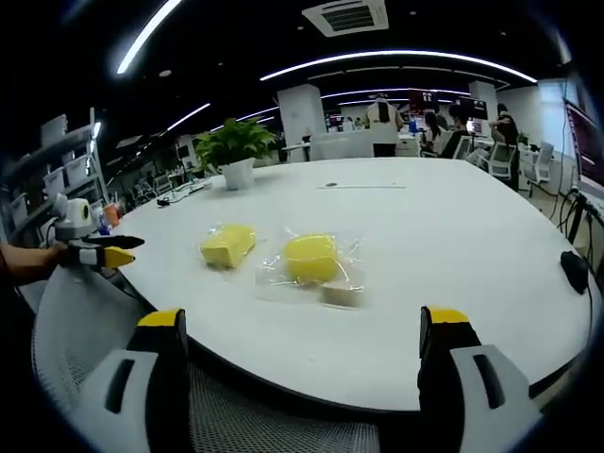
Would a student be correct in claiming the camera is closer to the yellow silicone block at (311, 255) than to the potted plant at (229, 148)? yes
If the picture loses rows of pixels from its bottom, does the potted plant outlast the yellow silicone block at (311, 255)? yes
